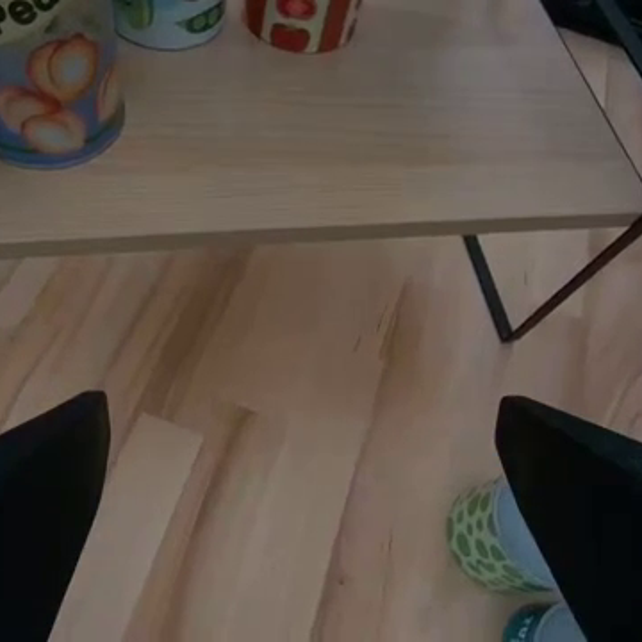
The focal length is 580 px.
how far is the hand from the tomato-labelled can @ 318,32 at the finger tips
Approximately 25.2 centimeters.

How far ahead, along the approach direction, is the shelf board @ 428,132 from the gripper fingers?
Approximately 20.5 centimeters.

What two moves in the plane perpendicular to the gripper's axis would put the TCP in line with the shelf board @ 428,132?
Right 7.1 centimeters and up 4.8 centimeters.

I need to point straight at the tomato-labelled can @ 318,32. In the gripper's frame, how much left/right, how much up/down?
Right 1.7 centimeters and up 9.6 centimeters.

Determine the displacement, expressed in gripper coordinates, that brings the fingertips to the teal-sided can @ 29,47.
Left 9.1 centimeters, up 7.8 centimeters and forward 12.0 centimeters.

